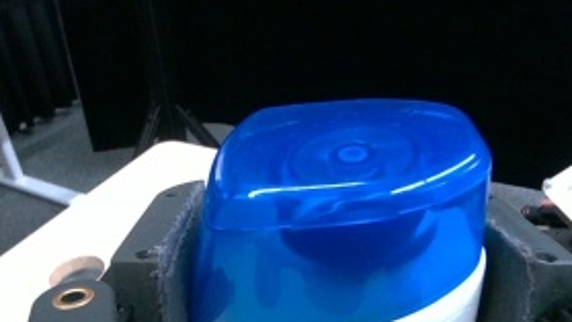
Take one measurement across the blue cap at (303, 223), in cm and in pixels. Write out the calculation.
True size ≈ 4.9 cm
Endpoints: (202, 229), (485, 213)
Apparent size = √((485 - 202)² + (229 - 213)²) = 283 px
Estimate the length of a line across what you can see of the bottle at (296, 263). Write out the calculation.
True size ≈ 5.1 cm
Endpoints: (195, 256), (481, 277)
Apparent size = √((481 - 195)² + (277 - 256)²) = 287 px
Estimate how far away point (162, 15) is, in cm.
139.7
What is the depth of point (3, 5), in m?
1.04
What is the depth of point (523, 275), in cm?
7.4
